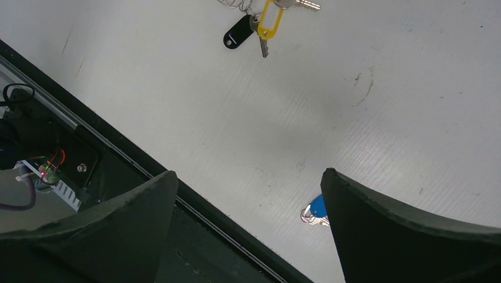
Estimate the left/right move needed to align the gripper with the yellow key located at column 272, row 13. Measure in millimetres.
26 mm to the right
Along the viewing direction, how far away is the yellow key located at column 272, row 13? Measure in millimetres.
301 mm
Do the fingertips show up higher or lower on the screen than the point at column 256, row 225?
higher
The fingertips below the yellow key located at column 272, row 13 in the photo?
yes
